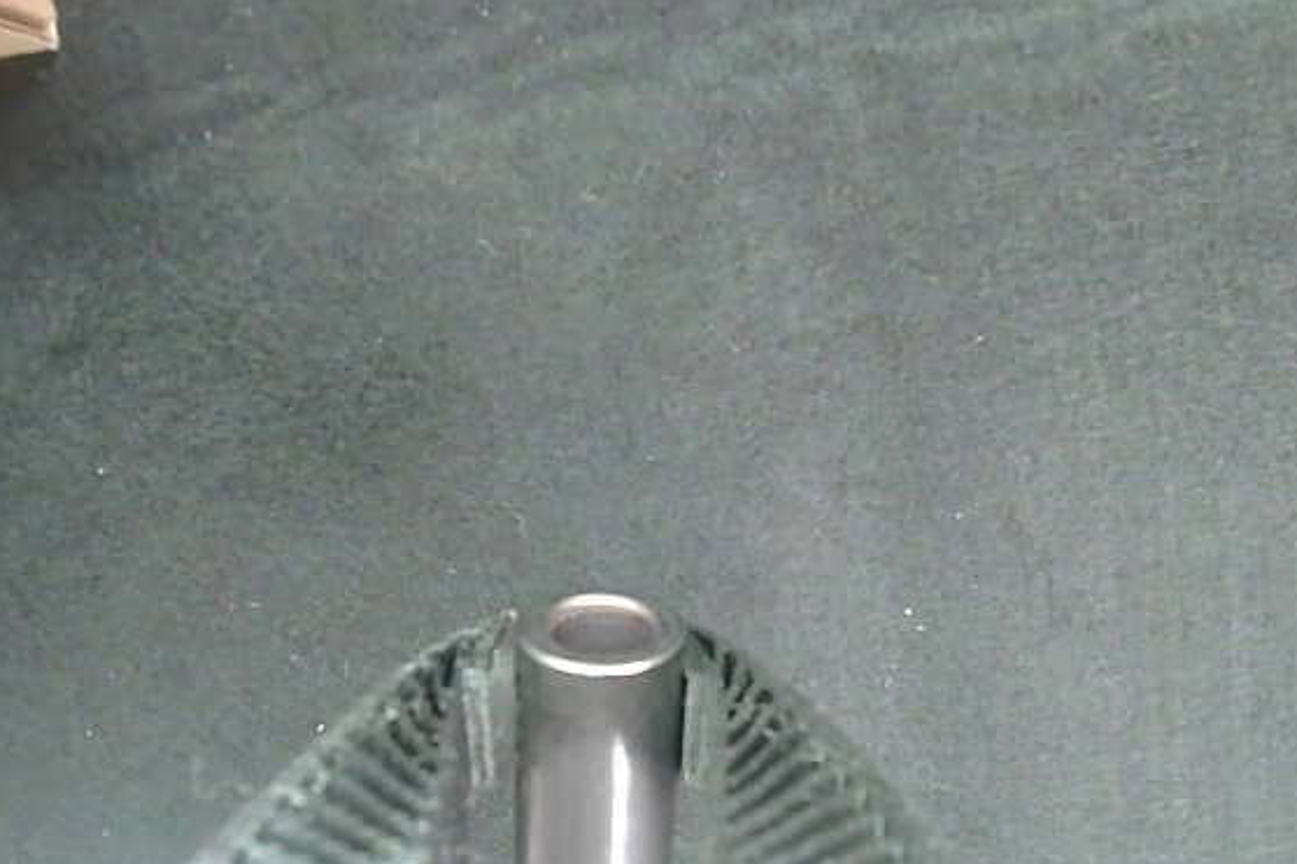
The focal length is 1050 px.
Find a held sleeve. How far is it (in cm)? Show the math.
Location: (594, 804)
Opposite edges: (517, 765), (680, 769)
Size in the image = sqrt((680 - 517)^2 + (769 - 765)^2) = 163 px
Real size ≈ 1.9 cm
Distance from the camera = focal length * real size / size in the image = 1050 * 1.9 / 163 = 12.2 cm
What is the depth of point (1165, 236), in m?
0.181
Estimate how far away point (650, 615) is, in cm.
12.7
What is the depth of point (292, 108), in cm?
17.8
